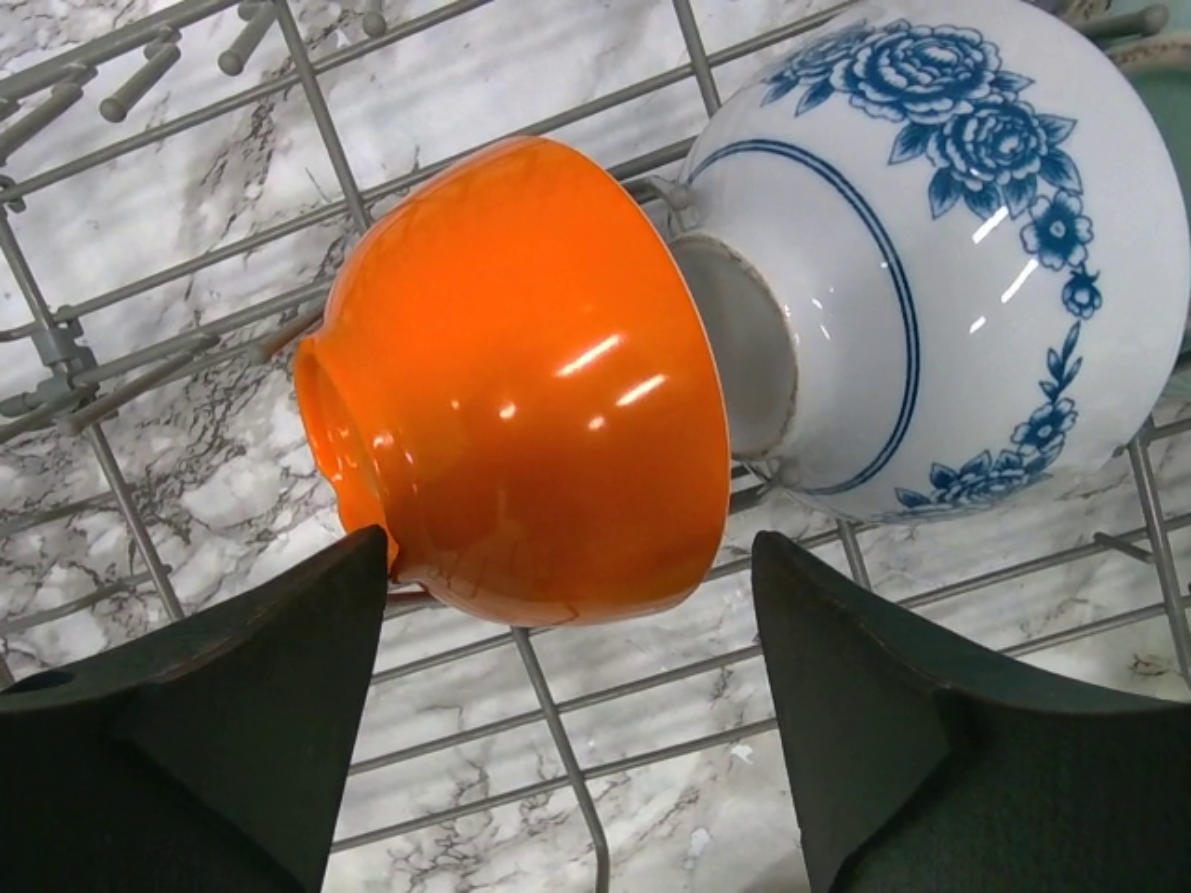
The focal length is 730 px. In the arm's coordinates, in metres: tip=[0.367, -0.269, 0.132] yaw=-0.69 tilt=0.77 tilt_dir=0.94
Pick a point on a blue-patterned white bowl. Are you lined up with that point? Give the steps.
Blue-patterned white bowl: pixel (933, 252)
Spot straight below the gripper: (568, 547)
Gap right in the picture: about 0.063 m
Gap up in the picture: about 0.054 m
Picture right, in the arm's axes = (cos(yaw), sin(yaw)) = (cos(-0.69), sin(-0.69)) = (0.771, -0.637)
Picture up, in the arm's axes = (-sin(yaw), cos(yaw)) = (0.637, 0.771)
Move = gap right * picture right + gap up * picture up = 0.063 * (0.771, -0.637) + 0.054 * (0.637, 0.771) = (0.083, 0.002) m
Target = tip + move = (0.367, -0.269) + (0.083, 0.002) = (0.450, -0.267) m
Distance to move = sqrt(0.083^2 + 0.002^2) = 0.083 m
Lined up (within 0.02 m)? 0.083 >= 0.02, so no
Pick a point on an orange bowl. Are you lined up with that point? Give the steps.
Orange bowl: pixel (510, 399)
Spot straight below the gripper: (568, 547)
Gap right in the picture: about -0.008 m
Gap up in the picture: about 0.031 m
Picture right, in the arm's axes = (cos(yaw), sin(yaw)) = (cos(-0.69), sin(-0.69)) = (0.771, -0.637)
Picture up, in the arm's axes = (-sin(yaw), cos(yaw)) = (0.637, 0.771)
Move = gap right * picture right + gap up * picture up = -0.008 * (0.771, -0.637) + 0.031 * (0.637, 0.771) = (0.014, 0.029) m
Target = tip + move = (0.367, -0.269) + (0.014, 0.029) = (0.381, -0.240) m
Distance to move = sqrt(0.014^2 + 0.029^2) = 0.032 m
Lined up (within 0.02 m)? 0.032 >= 0.02, so no
